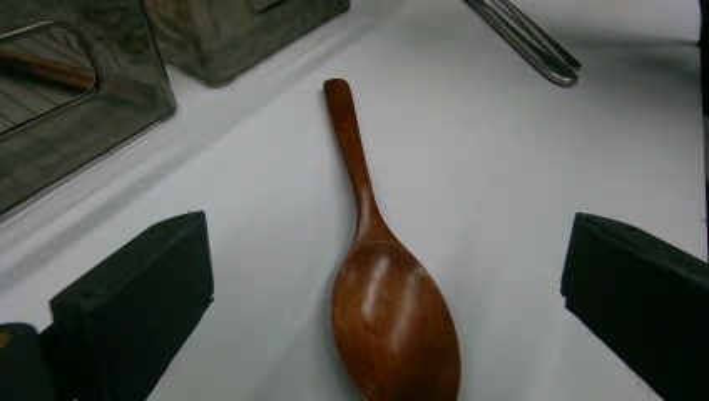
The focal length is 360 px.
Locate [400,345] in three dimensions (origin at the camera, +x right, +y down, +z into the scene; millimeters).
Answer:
(15, 49, 122)

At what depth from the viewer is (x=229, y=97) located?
0.212m

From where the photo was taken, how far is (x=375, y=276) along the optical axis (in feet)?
0.441

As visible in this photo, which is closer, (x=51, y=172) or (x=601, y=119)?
(x=51, y=172)

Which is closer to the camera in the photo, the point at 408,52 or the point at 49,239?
the point at 49,239

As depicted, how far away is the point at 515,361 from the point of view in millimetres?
132

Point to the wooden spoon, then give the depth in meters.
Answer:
(388, 276), 0.135 meters

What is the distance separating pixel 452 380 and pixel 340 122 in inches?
5.24

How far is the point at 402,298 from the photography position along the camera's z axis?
131mm

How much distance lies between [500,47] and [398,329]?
9.48 inches

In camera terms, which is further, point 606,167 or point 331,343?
point 606,167

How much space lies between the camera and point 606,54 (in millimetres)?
283

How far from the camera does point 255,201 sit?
0.548 ft

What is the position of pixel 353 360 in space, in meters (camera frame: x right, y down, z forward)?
(0.000, 0.052, 0.118)

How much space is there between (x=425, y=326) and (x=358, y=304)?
0.080 ft

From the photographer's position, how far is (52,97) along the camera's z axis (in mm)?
189

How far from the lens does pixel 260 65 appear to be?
233mm

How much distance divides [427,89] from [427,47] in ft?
0.173
